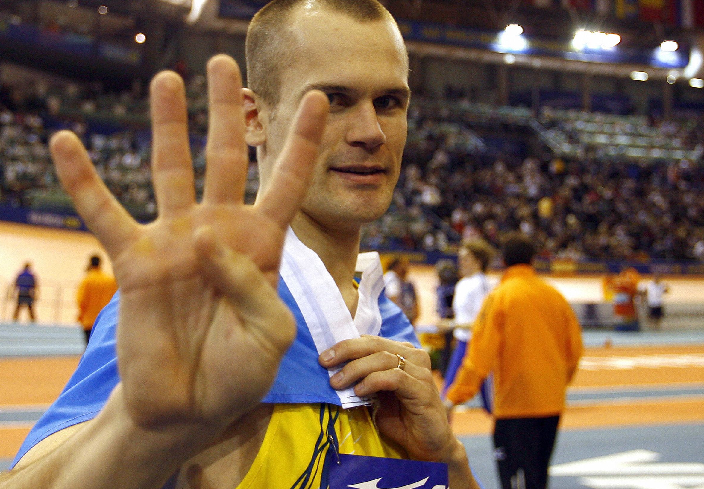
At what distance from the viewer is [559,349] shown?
15.5 ft

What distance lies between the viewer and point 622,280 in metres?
21.4

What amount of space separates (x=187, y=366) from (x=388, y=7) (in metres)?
34.4

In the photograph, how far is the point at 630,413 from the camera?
9.14 meters

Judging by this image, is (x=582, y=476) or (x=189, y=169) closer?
(x=189, y=169)

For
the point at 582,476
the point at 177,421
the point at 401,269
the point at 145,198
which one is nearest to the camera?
the point at 177,421

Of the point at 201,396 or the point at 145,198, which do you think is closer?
the point at 201,396

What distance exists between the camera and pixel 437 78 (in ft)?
133

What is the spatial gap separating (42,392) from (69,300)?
400 inches

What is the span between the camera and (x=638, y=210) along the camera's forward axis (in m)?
32.4

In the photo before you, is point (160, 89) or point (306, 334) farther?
point (306, 334)

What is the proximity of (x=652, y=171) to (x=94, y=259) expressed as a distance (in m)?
34.5

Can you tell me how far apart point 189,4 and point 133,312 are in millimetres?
32566

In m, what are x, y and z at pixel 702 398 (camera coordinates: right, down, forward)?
(5.53, 2.44, 10.58)

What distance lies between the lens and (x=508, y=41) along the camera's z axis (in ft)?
118

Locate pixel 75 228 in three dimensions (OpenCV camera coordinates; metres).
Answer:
(-9.01, -0.52, 21.16)

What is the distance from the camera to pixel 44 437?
3.62ft

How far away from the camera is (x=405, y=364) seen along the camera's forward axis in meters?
1.35

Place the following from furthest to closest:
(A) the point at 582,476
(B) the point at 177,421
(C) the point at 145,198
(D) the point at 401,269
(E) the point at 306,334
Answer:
(C) the point at 145,198 → (D) the point at 401,269 → (A) the point at 582,476 → (E) the point at 306,334 → (B) the point at 177,421

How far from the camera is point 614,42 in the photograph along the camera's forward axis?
37.7 metres

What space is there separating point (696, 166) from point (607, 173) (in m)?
5.88

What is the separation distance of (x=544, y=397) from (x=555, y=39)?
120ft

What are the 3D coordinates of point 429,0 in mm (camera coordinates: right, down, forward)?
(4225, -13291, 36400)
